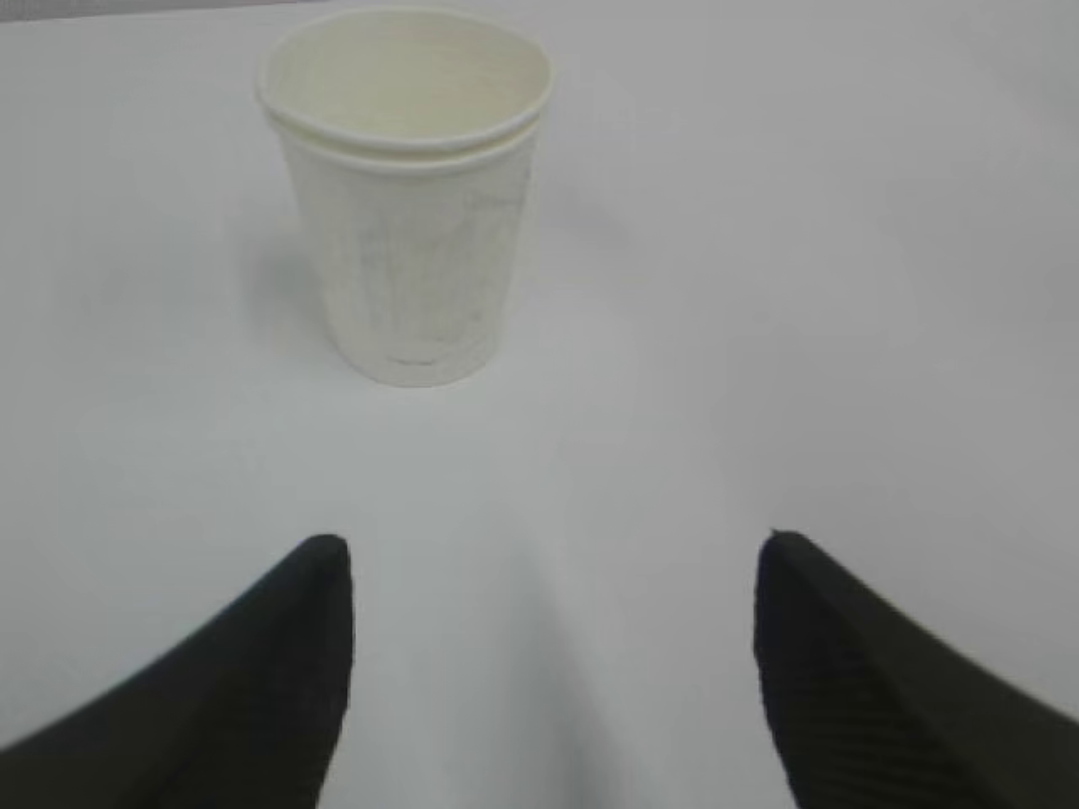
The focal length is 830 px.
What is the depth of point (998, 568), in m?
0.218
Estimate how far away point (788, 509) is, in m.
0.226
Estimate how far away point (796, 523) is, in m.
0.223
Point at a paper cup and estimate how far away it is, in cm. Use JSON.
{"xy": [402, 110], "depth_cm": 23.9}
